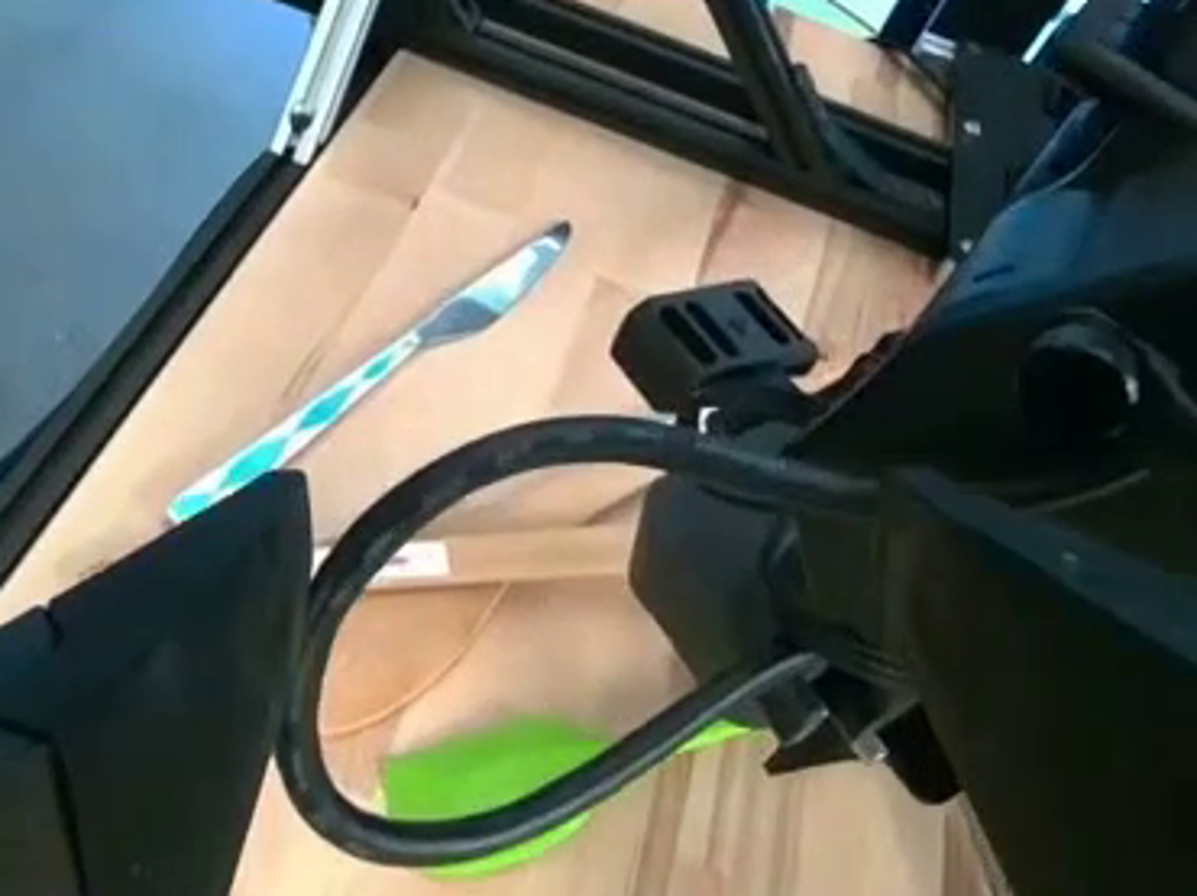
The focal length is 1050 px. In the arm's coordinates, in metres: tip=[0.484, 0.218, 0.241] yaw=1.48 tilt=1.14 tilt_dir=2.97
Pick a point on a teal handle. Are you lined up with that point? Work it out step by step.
Teal handle: pixel (376, 370)
Spot straight below the gripper: below the picture
Error right in the picture ≈ -0.024 m
Error up in the picture ≈ 0.214 m
Picture right, in the arm's axes = (cos(yaw), sin(yaw)) = (cos(1.48), sin(1.48)) = (0.091, 0.996)
Picture up, in the arm's axes = (-sin(yaw), cos(yaw)) = (-0.996, 0.091)
Move = error right * picture right + error up * picture up = -0.024 * (0.091, 0.996) + 0.214 * (-0.996, 0.091) = (-0.215, -0.004) m
Target = tip + move = (0.484, 0.218) + (-0.215, -0.004) = (0.269, 0.214) m
Distance to move = sqrt((-0.215)^2 + (-0.004)^2) = 0.215 m
Lined up (within 0.02 m)? 0.215 >= 0.02, so no
